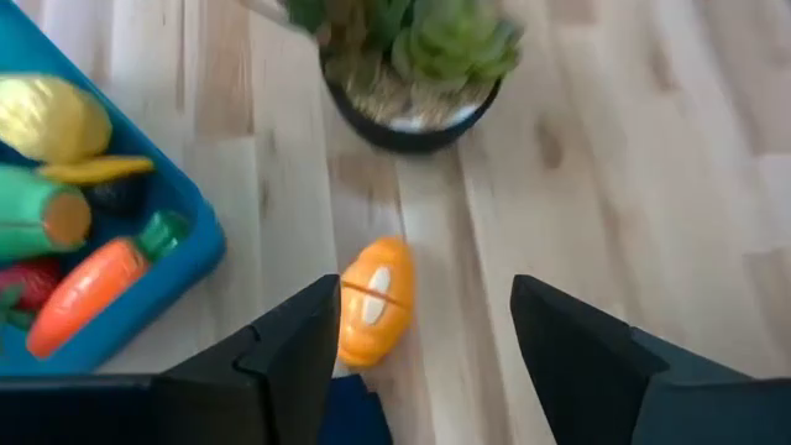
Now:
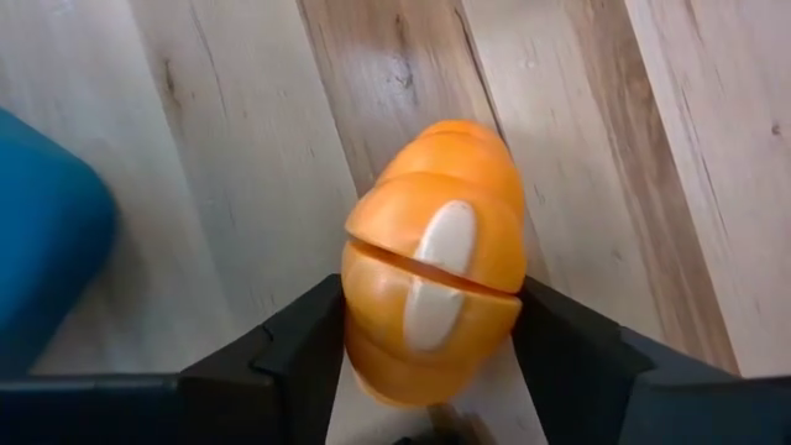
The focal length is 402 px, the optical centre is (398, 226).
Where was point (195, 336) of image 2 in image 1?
[243, 311]
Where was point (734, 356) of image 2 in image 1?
[498, 371]
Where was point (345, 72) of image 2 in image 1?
[342, 207]
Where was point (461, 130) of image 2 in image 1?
[385, 241]
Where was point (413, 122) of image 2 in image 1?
[367, 234]
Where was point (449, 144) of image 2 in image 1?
[377, 244]
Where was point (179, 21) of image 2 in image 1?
[276, 172]
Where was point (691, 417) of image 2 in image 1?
on the gripper
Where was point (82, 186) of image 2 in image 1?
[217, 231]
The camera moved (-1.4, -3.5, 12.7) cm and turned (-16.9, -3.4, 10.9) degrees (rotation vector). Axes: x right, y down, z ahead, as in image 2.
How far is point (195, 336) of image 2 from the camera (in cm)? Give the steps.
Match in image 1: (243, 311)
Lens distortion: small
Corrected for the turn = (243, 311) rotated by (16.9, 3.4, -10.9) degrees = (280, 216)
Disparity in y = 216 - 336 = -120 px
Pixels from centre = 216 - 226 = -10 px
Depth = (focal length · move down - pixels from centre · move ahead) / disparity = (402 · (-3.5) - (-10) · 12.7) / (-120) = (-1407 - (-127)) / (-120) = -1280 / (-120) = 10.7 cm
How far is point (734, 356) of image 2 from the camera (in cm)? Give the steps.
Match in image 1: (498, 371)
Lens distortion: small
Corrected for the turn = (498, 371) rotated by (16.9, 3.4, -10.9) degrees = (532, 226)
Disparity in x = 532 - 734 = -202 px
Pixels from centre = 532 - 398 = 134 px
Depth = (focal length · move right - pixels from centre · move ahead) / disparity = (402 · (-1.4) - 134 · 12.7) / (-202) = (-562.8 - 1701.8) / (-202) = -2264.6 / (-202) = 11.2 cm
